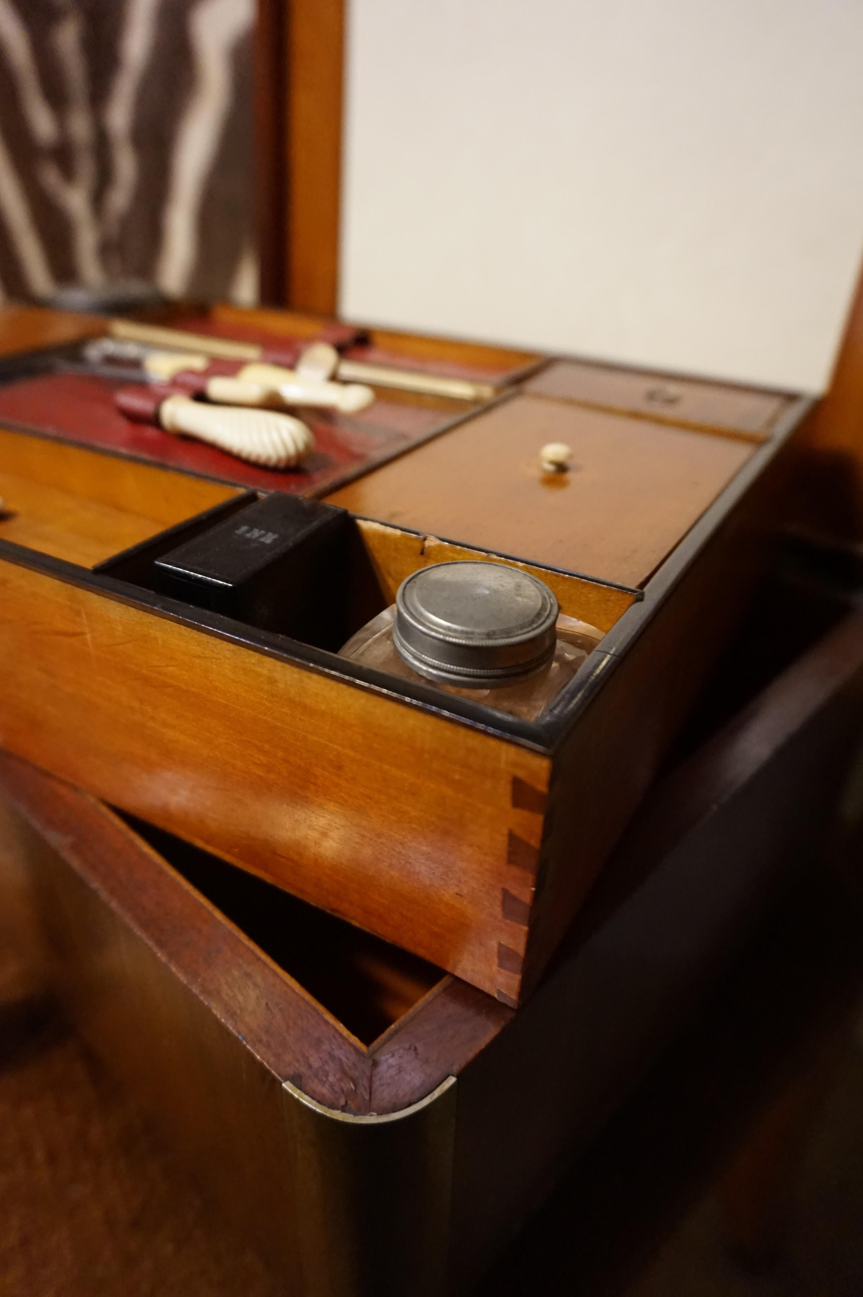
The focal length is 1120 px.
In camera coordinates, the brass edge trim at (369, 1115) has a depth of 259 mm.
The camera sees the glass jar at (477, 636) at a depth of 277 mm.
